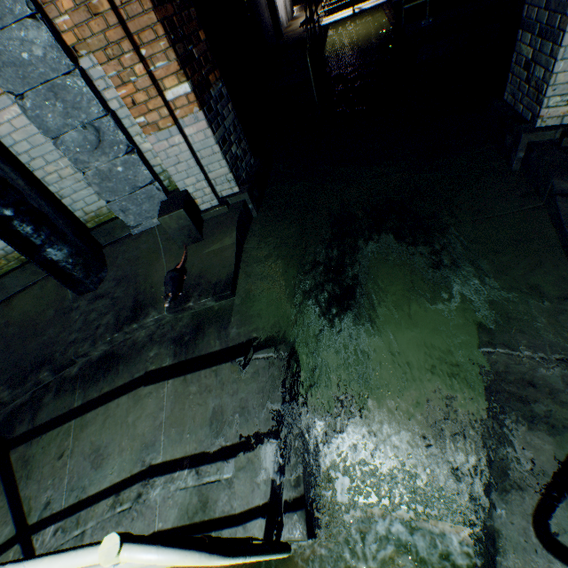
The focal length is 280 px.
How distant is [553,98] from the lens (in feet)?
8.46

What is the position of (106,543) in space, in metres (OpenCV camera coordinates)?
(-0.50, 0.73, 0.80)

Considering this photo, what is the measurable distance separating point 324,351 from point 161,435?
4.97 feet

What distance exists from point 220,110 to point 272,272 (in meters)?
2.13

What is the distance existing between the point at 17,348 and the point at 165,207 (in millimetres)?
2438

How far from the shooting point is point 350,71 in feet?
25.3

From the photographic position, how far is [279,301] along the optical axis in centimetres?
293

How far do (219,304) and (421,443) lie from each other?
218 centimetres

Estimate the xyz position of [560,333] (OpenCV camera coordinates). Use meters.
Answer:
(1.88, 0.33, 1.93)

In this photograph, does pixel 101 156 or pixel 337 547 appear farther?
pixel 337 547

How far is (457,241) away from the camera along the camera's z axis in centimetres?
279

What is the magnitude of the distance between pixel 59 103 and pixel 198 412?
3.12m

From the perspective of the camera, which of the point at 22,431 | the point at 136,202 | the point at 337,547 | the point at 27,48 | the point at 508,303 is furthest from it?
the point at 337,547

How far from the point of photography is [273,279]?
316 centimetres

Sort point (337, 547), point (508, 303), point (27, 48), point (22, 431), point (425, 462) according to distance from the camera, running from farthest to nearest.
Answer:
point (337, 547) > point (22, 431) > point (27, 48) > point (508, 303) > point (425, 462)

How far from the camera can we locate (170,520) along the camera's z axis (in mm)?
1882

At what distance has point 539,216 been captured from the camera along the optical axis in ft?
8.41

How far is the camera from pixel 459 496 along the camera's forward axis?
6.17ft

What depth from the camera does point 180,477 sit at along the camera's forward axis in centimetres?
204

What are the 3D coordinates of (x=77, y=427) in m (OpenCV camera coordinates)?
(-1.88, 1.31, 2.59)

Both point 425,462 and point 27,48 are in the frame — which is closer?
point 425,462

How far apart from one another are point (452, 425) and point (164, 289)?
3.06 m
